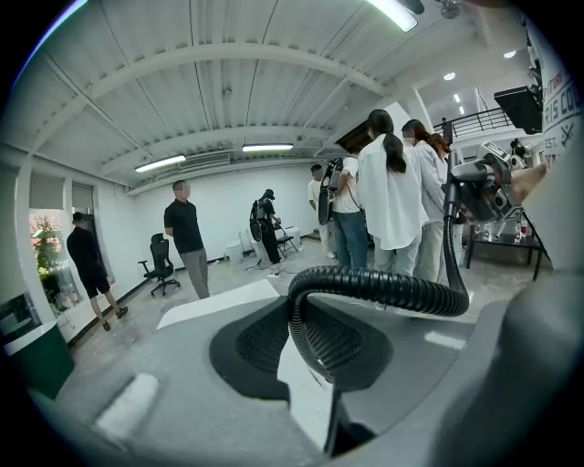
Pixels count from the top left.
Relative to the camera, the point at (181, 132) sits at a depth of 171 cm.
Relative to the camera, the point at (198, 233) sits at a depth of 151 cm.
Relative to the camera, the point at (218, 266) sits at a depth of 310 cm.
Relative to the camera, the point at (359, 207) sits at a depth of 146 cm.
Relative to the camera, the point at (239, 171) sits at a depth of 345 cm.
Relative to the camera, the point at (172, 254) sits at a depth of 287 cm.
